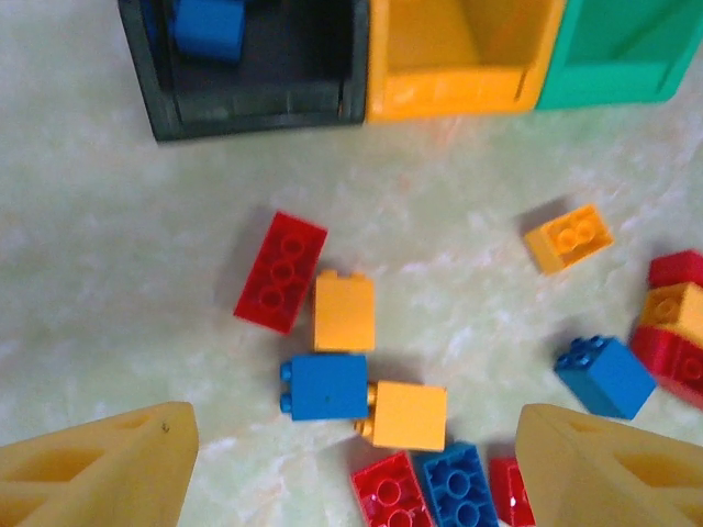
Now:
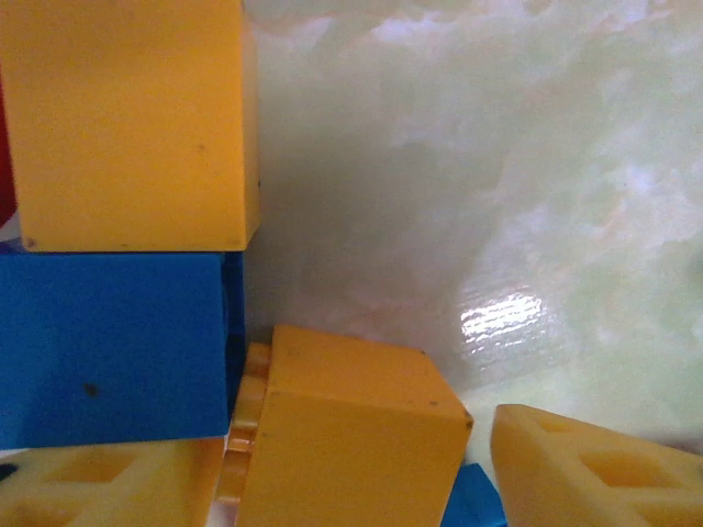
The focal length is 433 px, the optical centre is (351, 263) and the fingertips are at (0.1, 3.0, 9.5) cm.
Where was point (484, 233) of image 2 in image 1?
[448, 337]
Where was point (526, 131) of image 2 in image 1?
[458, 299]
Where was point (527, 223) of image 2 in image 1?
[464, 334]
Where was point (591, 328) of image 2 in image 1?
[498, 378]
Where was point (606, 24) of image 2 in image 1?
[480, 264]
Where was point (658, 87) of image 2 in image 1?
[502, 283]
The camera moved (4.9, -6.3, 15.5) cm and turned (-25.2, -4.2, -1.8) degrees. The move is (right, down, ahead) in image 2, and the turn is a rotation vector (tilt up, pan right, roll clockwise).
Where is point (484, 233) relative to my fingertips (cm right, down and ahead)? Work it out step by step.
In image 1: (448, 337)
Lens distortion: small
Without the rotation = (448, 337) rotated by (25.2, 4.2, 1.8) degrees = (486, 146)
Parallax in y = 146 − 233 = -87 px
Pixels from centre = 146 − 263 = -117 px
Depth = (focal length × move down − pixels from centre × move ahead) / parallax = (433 × (-6.3) − (-117) × 15.5) / (-87) = (-2727.9 − (-1813.5)) / (-87) = -914.4 / (-87) = 10.5 cm
Right of the camera = (x − centre x) × depth / focal length = (484 − 351) × 10.5 / 433 = 3.2 cm
Down from the camera = (y − centre y) × depth / focal length = (233 − 263) × 10.5 / 433 = -0.7 cm
From the fingertips = (right, down, depth) − fingertips = (3.2, -0.7, 10.5) − (0.1, 3.0, 9.5) = (3.1, -3.7, 1.0) cm
Between the fingers? no
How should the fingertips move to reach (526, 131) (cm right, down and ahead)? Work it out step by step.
In image 1: (458, 299)
Lens distortion: small
Without the rotation = (458, 299) rotated by (25.2, 4.2, 1.8) degrees = (503, 104)
Parallax in y = 104 − 131 = -27 px
Pixels from centre = 104 − 263 = -159 px
Depth = (focal length × move down − pixels from centre × move ahead) / parallax = (433 × (-6.3) − (-159) × 15.5) / (-27) = (-2727.9 − (-2464.5)) / (-27) = -263.4 / (-27) = 9.8 cm
Right of the camera = (x − centre x) × depth / focal length = (526 − 351) × 9.8 / 433 = 4.0 cm
Down from the camera = (y − centre y) × depth / focal length = (131 − 263) × 9.8 / 433 = -3.0 cm
From the fingertips = (right, down, depth) − fingertips = (4.0, -3.0, 9.8) − (0.1, 3.0, 9.5) = (3.9, -6.0, 0.3) cm
Between the fingers? no
